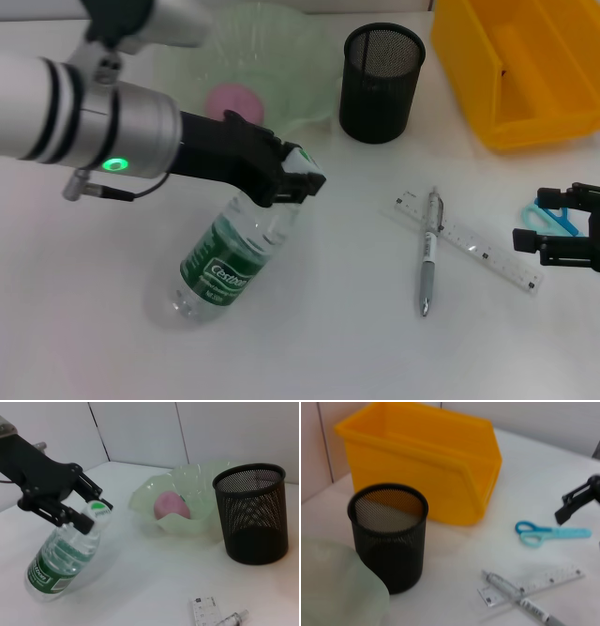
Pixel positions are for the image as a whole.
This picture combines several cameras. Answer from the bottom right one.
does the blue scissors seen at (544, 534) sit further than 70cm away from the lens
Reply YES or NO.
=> NO
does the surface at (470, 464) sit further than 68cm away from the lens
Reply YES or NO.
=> NO
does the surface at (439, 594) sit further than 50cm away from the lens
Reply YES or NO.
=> NO
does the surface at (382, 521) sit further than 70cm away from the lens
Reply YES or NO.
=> NO
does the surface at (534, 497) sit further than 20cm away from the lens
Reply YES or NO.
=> YES
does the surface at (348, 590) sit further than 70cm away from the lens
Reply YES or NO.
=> NO
